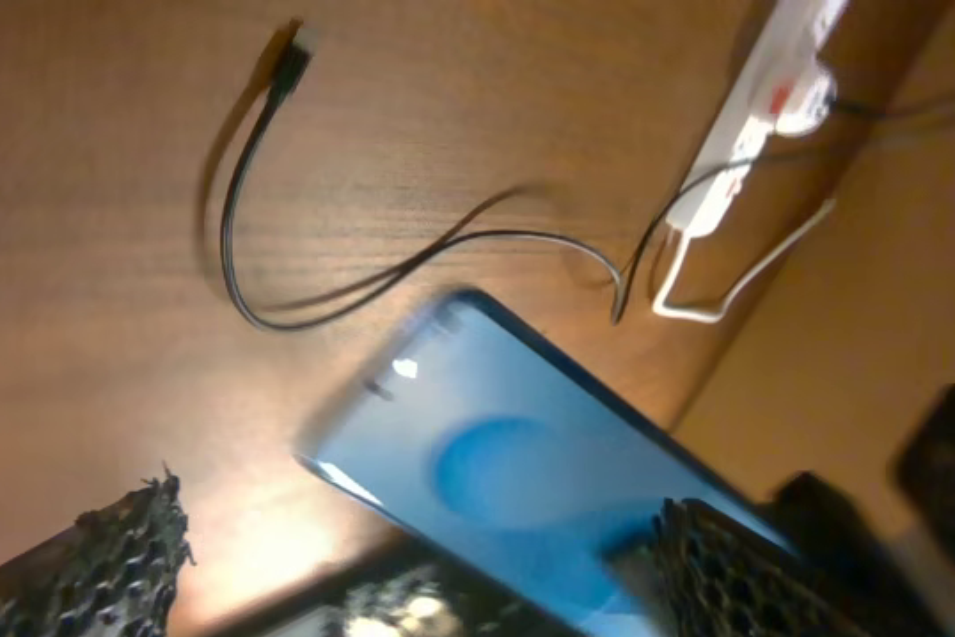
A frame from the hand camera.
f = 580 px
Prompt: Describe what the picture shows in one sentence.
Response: A gripper with dark, textured fingers is over a wooden surface where a phone with a blue screen lies near a black cable and a white power strip.

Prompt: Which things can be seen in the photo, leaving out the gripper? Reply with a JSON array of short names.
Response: ["smartphone", "black cable", "white power strip", "white cable", "plug", "wooden surface"]

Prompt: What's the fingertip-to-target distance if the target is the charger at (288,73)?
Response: About 20cm.

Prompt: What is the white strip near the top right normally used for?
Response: Supplying power to plugged-in devices

